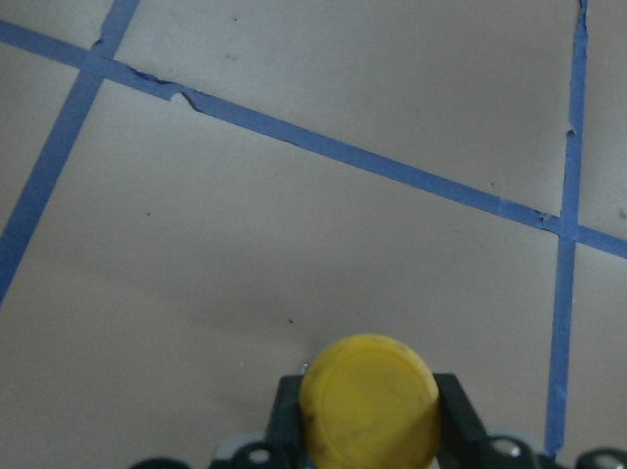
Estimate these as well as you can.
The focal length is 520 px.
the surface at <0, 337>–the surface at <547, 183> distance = 25.6 centimetres.
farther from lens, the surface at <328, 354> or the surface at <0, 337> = The surface at <0, 337>.
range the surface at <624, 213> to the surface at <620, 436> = 11.4 centimetres.
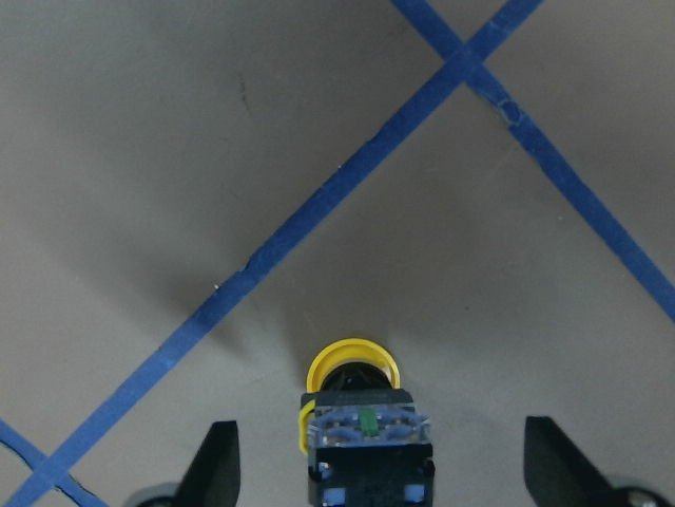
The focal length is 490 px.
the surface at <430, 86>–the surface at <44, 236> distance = 16.2 centimetres.
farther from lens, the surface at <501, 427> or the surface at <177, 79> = The surface at <501, 427>.
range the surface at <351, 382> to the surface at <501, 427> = 8.4 centimetres.
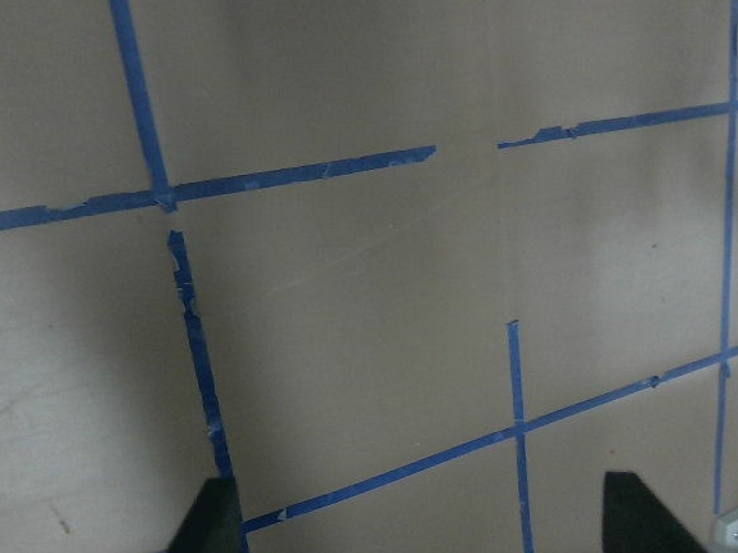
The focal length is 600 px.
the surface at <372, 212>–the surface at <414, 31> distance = 12.4 centimetres.
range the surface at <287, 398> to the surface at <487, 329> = 16.7 centimetres.
